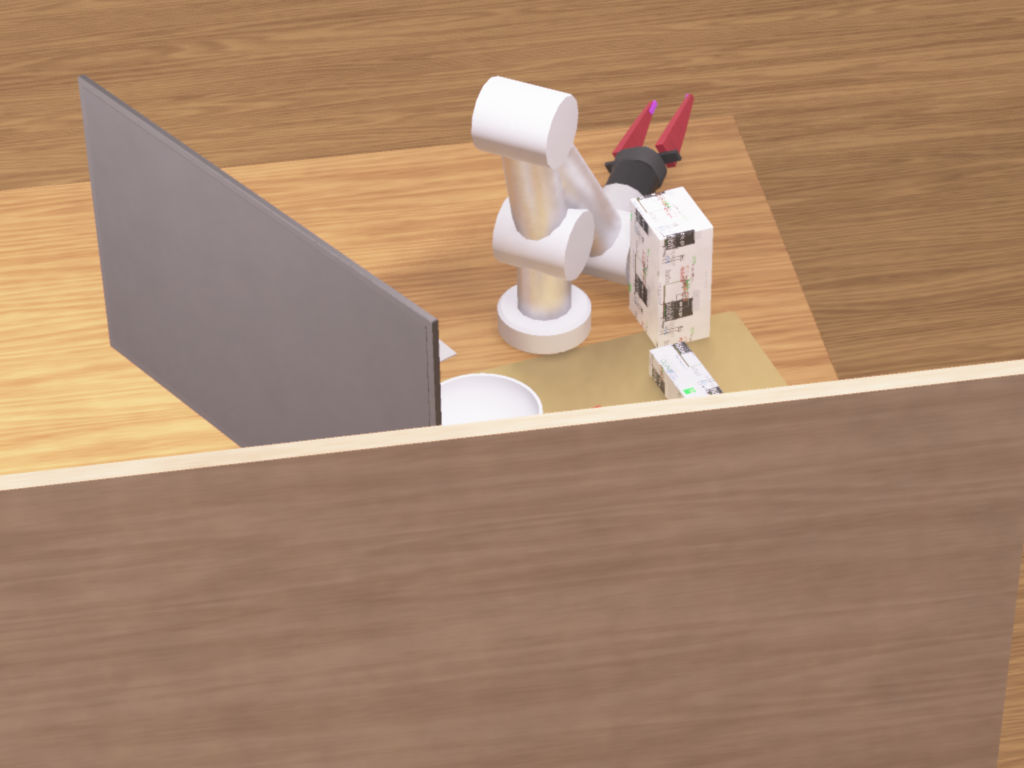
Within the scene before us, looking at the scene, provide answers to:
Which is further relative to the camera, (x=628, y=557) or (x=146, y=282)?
(x=146, y=282)

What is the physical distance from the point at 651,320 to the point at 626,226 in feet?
0.384

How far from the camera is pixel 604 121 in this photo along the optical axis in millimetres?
5412

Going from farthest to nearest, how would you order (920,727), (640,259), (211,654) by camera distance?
(640,259) > (920,727) > (211,654)

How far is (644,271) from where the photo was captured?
11.671 feet

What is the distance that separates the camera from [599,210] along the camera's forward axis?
353.5 centimetres

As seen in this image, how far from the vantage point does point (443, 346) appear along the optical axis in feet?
11.766

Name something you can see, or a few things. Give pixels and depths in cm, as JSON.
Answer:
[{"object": "monitor", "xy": [245, 297], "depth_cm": 316.1}]

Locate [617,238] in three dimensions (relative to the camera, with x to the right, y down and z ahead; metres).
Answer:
(0.124, -0.170, 3.596)

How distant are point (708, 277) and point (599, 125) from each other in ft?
6.208

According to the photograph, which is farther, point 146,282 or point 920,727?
point 146,282

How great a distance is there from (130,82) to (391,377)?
2.655 m

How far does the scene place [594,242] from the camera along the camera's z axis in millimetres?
3576

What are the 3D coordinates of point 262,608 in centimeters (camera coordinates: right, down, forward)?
(-22.6, 20.3, 278.2)

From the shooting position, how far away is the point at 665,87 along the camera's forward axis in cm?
549.5

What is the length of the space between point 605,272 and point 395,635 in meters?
0.895

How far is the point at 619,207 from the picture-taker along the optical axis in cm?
364.0

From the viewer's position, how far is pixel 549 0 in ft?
18.816
